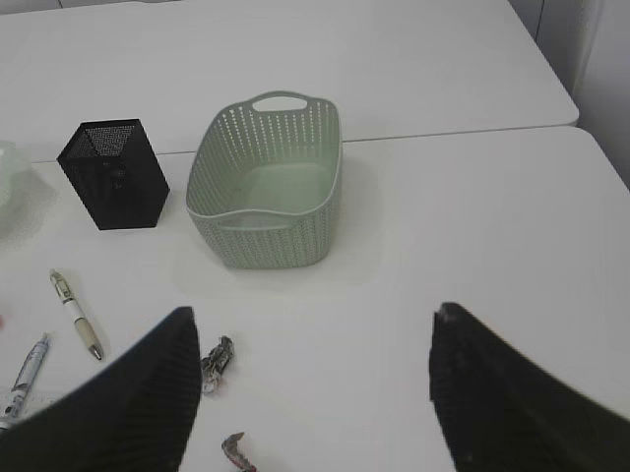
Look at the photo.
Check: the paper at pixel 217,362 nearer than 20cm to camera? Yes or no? No.
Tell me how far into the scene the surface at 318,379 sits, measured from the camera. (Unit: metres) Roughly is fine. Roughly 0.42m.
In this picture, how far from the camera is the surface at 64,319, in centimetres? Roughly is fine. Roughly 50cm.
